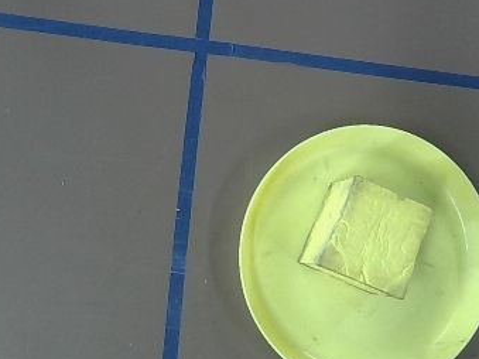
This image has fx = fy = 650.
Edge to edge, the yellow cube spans 7.0 centimeters.
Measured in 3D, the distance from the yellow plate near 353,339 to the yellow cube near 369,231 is 9.4 centimeters.
